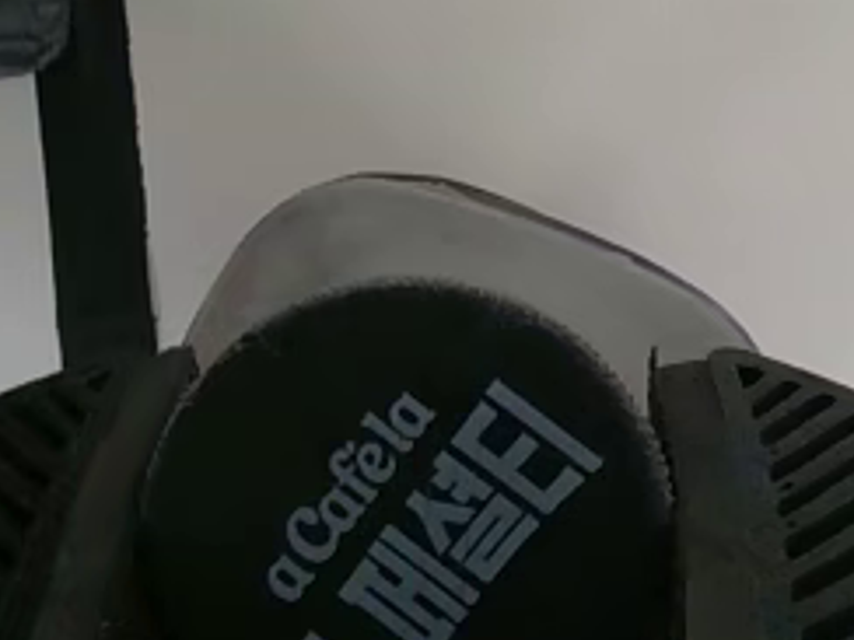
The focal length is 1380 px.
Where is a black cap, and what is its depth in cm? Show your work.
Position in the image: (404, 501)
Opposite edges: (159, 609), (662, 483)
Span in pixels = √((662 - 159)² + (609 - 483)²) = 519 px
Physical span ≈ 3.6 cm
Distance = focal length × physical span / span in pixels = 1380 × 3.6 / 519 = 9.6 cm
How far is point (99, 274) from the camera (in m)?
0.27
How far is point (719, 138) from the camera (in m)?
0.29
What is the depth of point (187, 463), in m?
0.09
